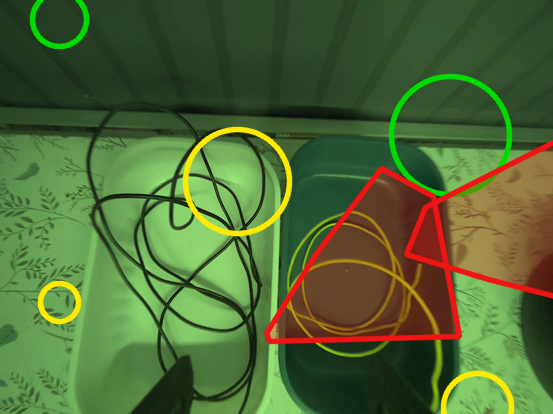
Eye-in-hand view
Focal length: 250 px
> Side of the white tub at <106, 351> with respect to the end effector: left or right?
Left.
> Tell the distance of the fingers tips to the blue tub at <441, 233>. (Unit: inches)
Approx. 9.1 in.
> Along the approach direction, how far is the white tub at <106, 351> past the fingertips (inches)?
Approx. 4.0 in.
